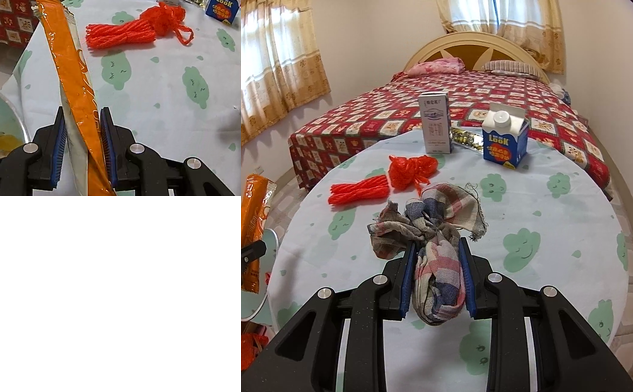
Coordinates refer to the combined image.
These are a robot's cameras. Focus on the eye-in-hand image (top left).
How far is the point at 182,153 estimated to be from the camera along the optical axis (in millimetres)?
207

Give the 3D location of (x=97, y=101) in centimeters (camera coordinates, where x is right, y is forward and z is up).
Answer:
(-2.7, 22.8, -0.4)

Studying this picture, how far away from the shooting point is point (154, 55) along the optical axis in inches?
11.34

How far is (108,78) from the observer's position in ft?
0.828

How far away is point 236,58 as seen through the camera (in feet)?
1.029

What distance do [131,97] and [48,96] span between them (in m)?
0.104

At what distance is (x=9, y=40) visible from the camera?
808 mm

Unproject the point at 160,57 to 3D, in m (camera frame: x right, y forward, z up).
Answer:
(0.064, 0.288, 0.061)

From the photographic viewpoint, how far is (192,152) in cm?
20.9

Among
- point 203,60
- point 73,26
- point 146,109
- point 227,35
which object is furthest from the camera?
point 227,35

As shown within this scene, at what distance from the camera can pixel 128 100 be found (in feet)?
0.784

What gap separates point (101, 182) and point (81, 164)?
1.3cm

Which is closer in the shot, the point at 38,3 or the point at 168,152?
the point at 38,3

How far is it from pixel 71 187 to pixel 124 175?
11.6 centimetres

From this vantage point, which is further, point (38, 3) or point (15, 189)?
point (38, 3)

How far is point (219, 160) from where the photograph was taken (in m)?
0.206

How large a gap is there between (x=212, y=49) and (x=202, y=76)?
7.8cm
